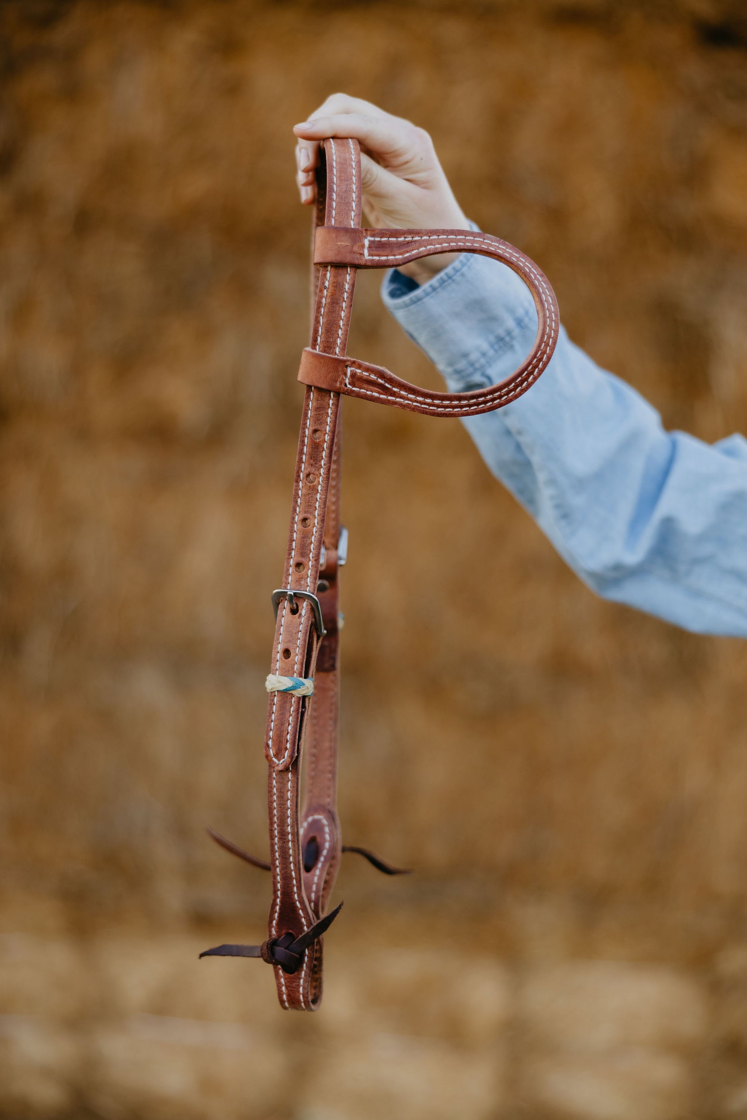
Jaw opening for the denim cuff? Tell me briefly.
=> Something like 9.5 cm.
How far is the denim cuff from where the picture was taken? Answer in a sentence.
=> The depth is 54.1 cm.
